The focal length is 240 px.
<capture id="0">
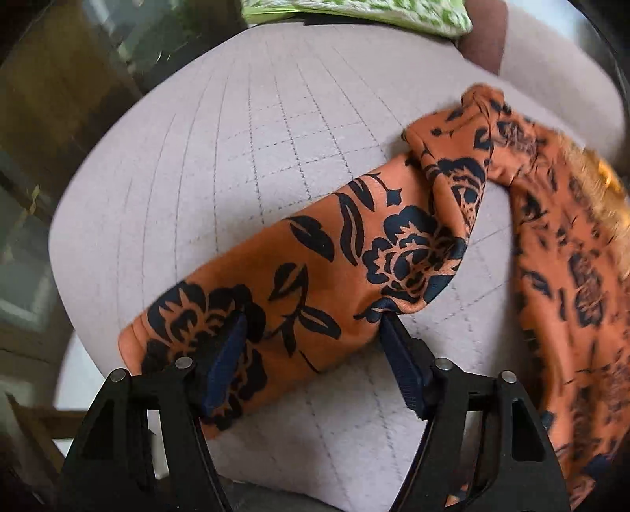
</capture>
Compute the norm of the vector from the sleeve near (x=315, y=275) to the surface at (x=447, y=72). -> 43.8 cm
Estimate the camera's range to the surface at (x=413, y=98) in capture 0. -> 24.7 cm
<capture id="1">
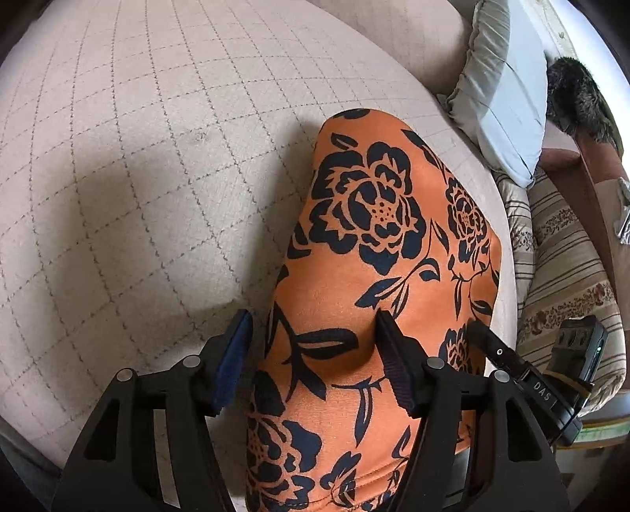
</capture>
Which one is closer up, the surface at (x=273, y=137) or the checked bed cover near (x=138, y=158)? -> The checked bed cover near (x=138, y=158)
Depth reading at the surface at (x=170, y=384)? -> 6.2 cm
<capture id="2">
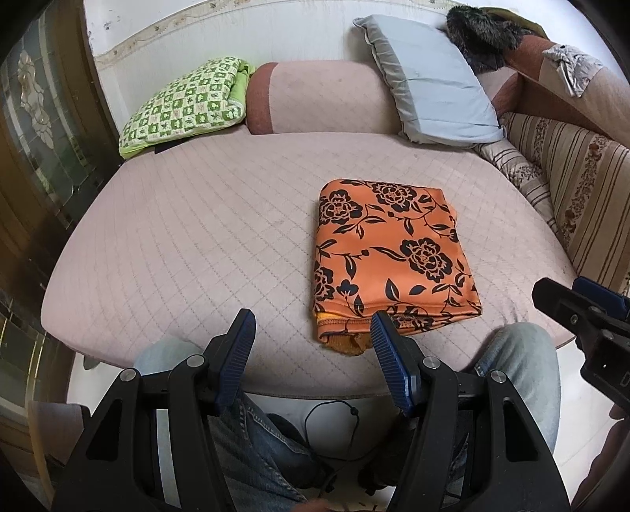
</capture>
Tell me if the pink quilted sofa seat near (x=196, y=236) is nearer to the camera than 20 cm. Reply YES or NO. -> NO
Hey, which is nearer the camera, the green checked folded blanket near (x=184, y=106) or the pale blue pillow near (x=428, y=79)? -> The pale blue pillow
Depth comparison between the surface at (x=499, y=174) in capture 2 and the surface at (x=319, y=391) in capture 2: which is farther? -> The surface at (x=499, y=174) in capture 2
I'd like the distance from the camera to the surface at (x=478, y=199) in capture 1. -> 39.8 cm
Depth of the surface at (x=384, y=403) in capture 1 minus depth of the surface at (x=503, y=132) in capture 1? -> -25.6 cm
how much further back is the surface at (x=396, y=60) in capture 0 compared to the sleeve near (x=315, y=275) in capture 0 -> 16.6 cm
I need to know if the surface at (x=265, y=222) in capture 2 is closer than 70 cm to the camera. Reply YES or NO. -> YES
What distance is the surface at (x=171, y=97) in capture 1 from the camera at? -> 12.9 cm
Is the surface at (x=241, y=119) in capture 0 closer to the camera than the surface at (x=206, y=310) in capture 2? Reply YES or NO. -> YES
